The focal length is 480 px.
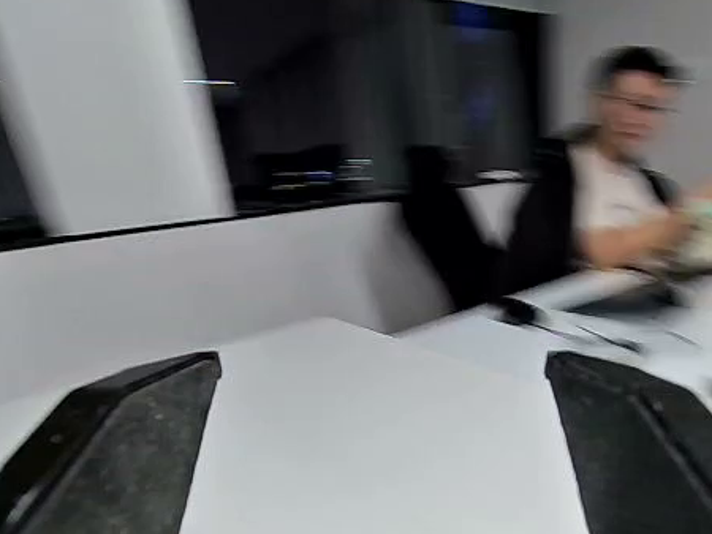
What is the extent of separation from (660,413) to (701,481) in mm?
11

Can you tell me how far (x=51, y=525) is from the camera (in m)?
0.055

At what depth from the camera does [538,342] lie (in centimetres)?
73.8

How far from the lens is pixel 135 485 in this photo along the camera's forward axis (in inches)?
2.75

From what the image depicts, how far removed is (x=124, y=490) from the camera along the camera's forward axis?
0.067m

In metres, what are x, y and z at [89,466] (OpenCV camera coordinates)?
(-0.034, 0.026, 0.062)

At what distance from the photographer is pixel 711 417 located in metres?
0.060

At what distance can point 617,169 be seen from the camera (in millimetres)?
1187

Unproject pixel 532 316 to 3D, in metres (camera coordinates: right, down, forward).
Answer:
(0.313, 0.087, 0.825)

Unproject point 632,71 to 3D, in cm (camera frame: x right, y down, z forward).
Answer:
(62.4, -43.8, 110.3)

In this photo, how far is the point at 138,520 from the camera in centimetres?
7.0

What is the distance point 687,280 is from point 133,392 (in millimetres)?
912

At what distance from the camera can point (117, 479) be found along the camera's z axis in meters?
0.066

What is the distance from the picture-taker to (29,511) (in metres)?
0.054
